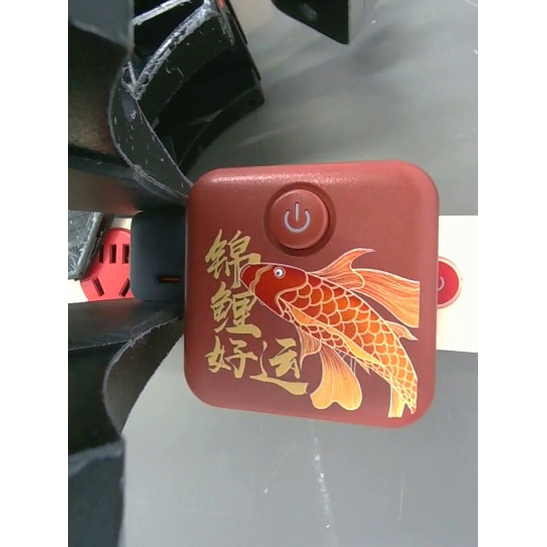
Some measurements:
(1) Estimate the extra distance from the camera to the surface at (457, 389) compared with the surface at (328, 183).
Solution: 7.2 cm.
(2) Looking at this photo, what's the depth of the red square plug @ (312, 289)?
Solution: 9.1 cm.
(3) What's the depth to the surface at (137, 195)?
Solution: 7.8 cm.
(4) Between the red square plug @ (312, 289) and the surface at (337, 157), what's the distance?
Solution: 12.4 cm.
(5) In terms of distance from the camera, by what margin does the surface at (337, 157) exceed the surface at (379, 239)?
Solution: 10.8 cm.
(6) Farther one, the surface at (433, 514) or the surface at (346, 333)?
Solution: The surface at (433, 514).
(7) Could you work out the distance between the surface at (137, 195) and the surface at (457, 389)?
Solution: 14.6 cm.
